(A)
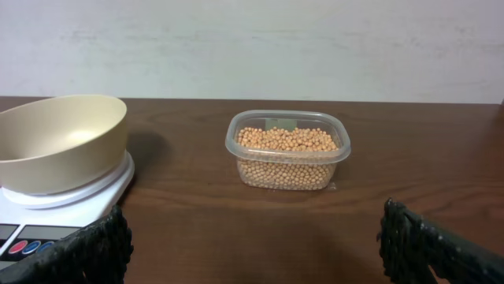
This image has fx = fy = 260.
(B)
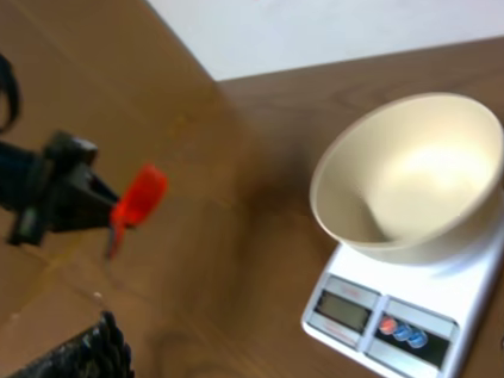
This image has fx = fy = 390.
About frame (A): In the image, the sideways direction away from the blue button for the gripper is right.
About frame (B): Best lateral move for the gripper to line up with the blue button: right.
